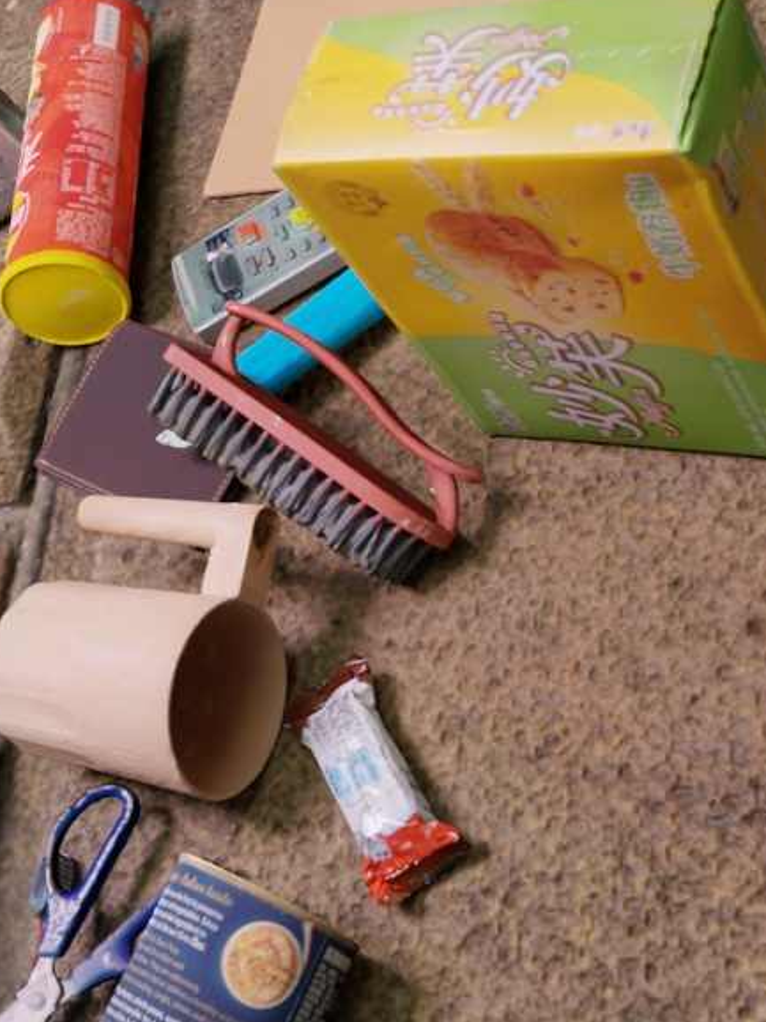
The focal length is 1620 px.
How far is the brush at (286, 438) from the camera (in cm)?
70.9
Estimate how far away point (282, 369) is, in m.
0.768
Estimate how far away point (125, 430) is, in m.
0.803
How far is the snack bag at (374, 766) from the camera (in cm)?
64.9
